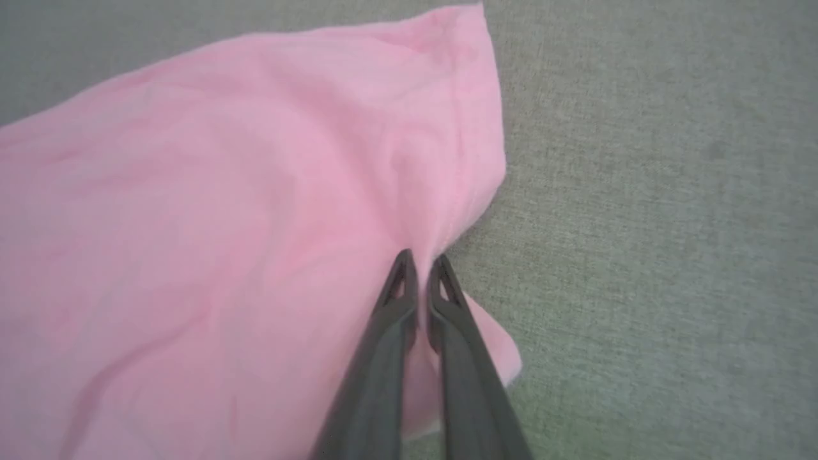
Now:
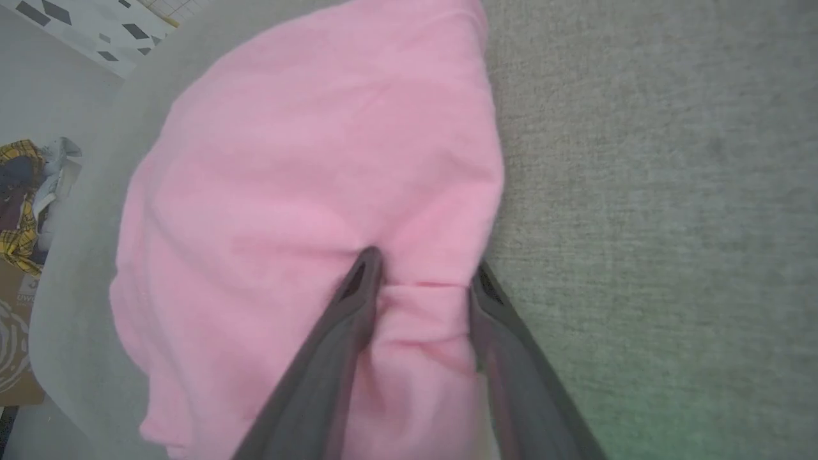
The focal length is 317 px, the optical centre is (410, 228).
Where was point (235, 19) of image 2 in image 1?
[131, 47]
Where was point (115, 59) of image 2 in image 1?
out of view
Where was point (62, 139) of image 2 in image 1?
out of view
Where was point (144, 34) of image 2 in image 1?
out of view
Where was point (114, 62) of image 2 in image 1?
out of view
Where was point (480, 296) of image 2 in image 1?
on the gripper
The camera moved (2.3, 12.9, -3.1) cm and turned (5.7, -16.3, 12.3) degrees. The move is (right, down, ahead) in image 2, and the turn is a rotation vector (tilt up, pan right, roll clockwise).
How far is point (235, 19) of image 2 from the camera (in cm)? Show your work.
Same point in image 1: (131, 47)
Lens distortion: too large to triangulate
Depth ≈ 27.8 cm
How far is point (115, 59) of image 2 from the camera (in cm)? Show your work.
Same point in image 1: out of view, so can't triangulate
Depth ≈ 117.0 cm
